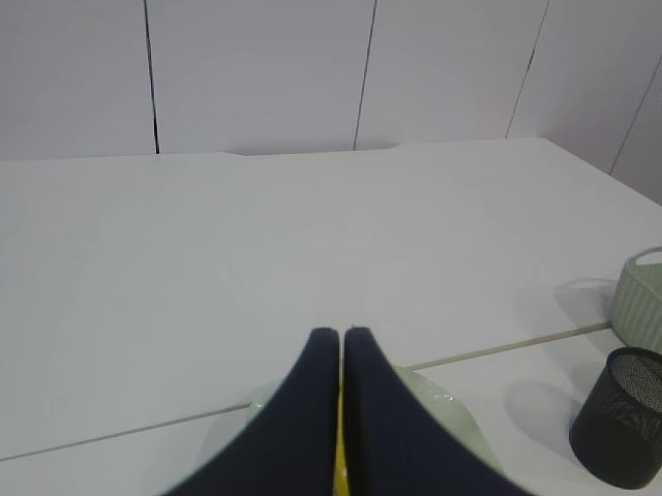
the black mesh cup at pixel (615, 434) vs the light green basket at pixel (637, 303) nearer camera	The black mesh cup.
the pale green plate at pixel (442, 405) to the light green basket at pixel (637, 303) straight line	31 centimetres.
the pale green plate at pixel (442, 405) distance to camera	47 centimetres.
